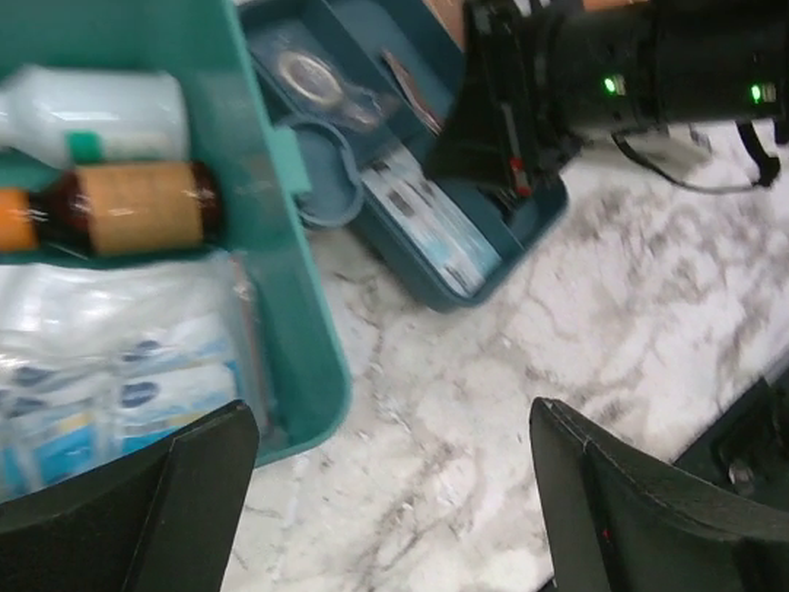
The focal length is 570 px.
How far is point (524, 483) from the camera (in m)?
0.389
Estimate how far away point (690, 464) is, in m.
0.461
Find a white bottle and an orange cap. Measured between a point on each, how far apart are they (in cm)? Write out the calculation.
White bottle: pixel (66, 117), depth: about 26.1 cm
Orange cap: pixel (3, 219), depth: about 24.9 cm
Offset in the image plane: about 5.4 cm
Depth offset = 26.1 - 24.9 = 1.2 cm
Distance = sqrt(offset in the image plane^2 + depth offset^2) = sqrt(5.4^2 + 1.2^2) = 5.5 cm
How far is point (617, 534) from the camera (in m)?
0.089
